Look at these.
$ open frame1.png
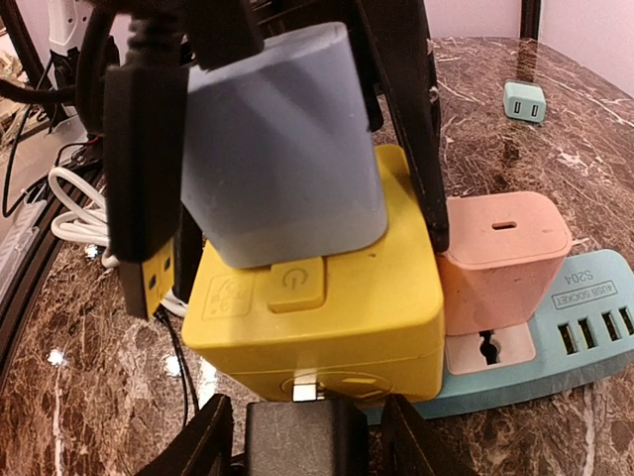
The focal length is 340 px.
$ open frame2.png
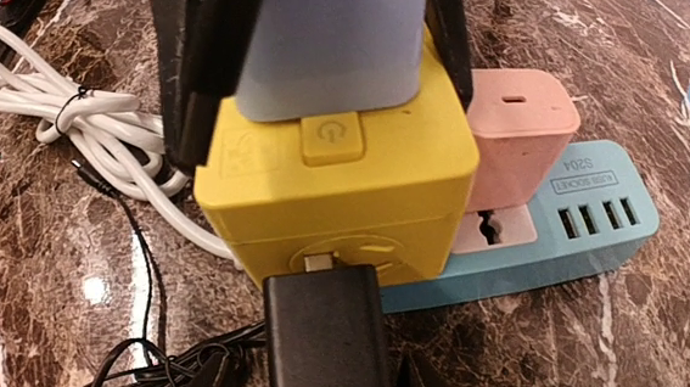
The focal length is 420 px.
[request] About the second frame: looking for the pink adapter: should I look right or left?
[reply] right
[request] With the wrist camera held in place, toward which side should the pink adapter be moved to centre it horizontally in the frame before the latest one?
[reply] left
